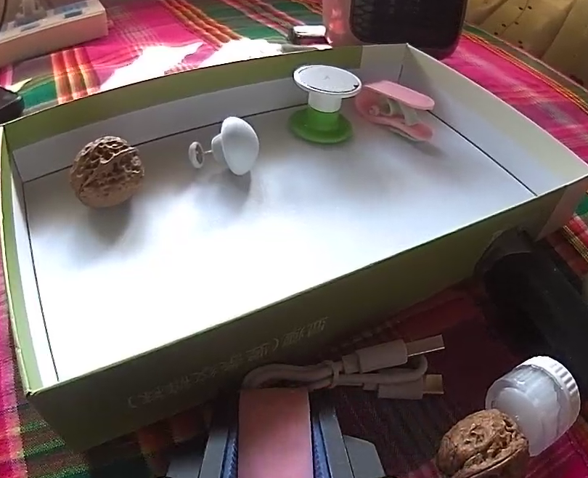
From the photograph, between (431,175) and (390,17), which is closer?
(431,175)

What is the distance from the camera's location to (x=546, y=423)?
104mm

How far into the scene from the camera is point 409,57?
265 millimetres

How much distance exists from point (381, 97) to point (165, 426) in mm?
197

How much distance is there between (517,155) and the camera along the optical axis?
220mm

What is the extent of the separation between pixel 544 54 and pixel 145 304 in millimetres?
799

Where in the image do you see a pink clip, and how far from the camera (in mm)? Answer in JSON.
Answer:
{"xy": [396, 109], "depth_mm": 233}

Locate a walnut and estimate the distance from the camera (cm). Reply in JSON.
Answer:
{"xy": [106, 172], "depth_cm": 16.5}

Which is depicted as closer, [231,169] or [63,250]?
[63,250]

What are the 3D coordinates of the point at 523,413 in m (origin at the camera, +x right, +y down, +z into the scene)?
(0.066, 0.047, 0.107)

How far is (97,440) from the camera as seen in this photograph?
107 mm

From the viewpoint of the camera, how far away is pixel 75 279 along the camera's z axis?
151 mm

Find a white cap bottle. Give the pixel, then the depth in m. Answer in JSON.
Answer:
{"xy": [538, 396], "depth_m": 0.108}

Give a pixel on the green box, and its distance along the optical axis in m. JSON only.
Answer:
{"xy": [241, 364], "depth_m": 0.118}

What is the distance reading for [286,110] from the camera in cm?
24.9

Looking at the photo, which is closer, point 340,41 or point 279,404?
point 279,404

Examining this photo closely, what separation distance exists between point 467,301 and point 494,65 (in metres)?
0.318

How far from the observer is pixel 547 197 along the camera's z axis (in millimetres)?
159

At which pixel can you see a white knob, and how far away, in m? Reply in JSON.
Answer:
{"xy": [238, 145], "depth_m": 0.189}

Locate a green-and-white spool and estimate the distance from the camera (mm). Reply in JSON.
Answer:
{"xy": [324, 105], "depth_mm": 217}

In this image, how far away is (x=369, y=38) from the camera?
0.309m

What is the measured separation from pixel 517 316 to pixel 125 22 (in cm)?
42.3

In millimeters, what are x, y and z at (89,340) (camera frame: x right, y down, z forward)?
(-67, 32, 133)
